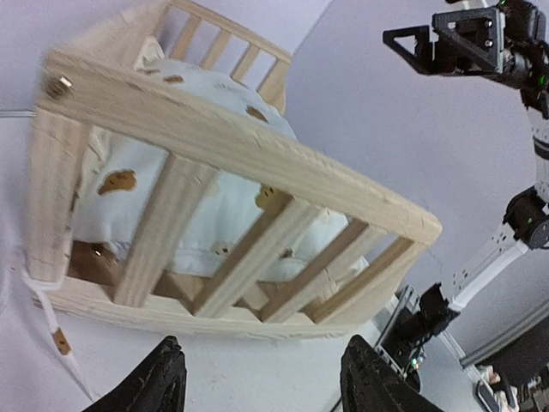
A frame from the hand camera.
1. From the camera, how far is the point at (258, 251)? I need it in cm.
19 centimetres or so.
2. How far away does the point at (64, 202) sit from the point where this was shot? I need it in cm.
Depth: 14 centimetres.
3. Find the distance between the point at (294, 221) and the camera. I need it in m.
The depth is 0.18 metres.
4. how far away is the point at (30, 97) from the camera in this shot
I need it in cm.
The point at (30, 97) sits about 43 centimetres away.
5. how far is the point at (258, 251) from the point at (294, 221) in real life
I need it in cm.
Somewhere around 3 centimetres.
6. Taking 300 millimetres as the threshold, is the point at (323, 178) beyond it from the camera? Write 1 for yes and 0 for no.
0
